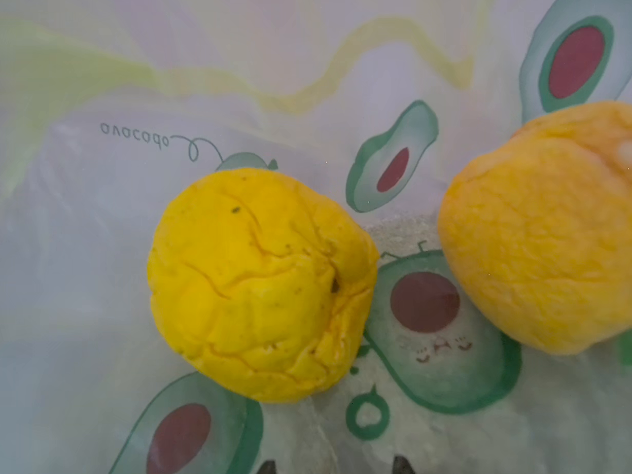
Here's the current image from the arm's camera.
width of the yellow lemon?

approx. 2.6 inches

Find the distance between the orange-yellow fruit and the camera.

approx. 3.2 inches

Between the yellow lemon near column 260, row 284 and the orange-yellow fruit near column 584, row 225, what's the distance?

approx. 3.1 inches

